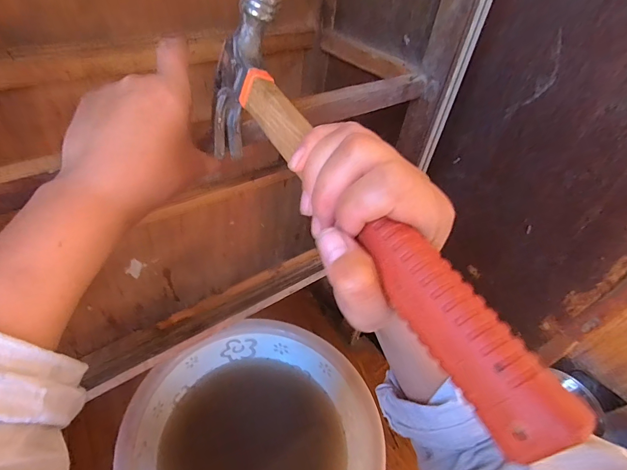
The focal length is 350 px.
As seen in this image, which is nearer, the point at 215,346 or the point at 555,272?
the point at 555,272

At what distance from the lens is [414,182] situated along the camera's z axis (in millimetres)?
153

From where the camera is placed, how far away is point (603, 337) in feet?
4.943

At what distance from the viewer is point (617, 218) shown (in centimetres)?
40.4

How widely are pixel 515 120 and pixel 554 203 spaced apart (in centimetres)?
10.8

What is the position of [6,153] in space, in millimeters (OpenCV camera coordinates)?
(-350, -92, 386)

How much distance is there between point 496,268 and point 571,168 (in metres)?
0.172

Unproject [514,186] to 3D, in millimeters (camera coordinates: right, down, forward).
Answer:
(254, -60, 474)

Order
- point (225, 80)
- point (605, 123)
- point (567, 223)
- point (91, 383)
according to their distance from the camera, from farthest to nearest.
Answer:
point (567, 223)
point (605, 123)
point (91, 383)
point (225, 80)

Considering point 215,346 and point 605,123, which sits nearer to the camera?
point 605,123

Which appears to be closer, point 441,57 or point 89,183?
point 89,183

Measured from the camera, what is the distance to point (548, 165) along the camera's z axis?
43.5cm

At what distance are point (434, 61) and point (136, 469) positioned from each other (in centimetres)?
63.9

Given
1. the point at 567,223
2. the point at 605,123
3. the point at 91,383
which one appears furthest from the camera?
the point at 567,223

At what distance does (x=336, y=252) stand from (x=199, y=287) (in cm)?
67.2

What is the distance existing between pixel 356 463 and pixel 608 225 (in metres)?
0.461

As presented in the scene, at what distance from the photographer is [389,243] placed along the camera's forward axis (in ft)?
0.528

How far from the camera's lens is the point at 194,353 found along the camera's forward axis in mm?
595

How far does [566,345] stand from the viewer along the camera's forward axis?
0.496m

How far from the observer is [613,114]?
378 mm

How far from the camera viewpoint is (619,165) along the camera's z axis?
384mm

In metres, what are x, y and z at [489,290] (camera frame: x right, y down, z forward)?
(0.265, 0.087, 0.555)

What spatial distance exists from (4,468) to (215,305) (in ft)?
0.913
